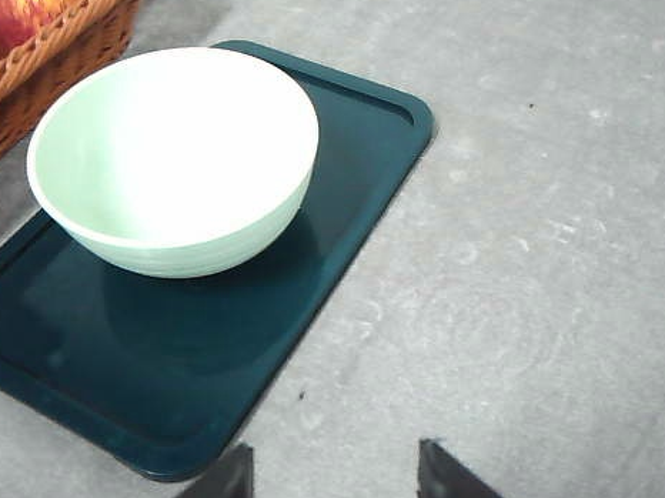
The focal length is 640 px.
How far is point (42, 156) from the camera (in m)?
0.300
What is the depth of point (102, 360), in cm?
30.3
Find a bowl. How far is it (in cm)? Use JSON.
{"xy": [173, 160], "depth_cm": 35.0}
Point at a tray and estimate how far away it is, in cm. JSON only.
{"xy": [154, 367], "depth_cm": 30.1}
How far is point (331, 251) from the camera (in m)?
0.335
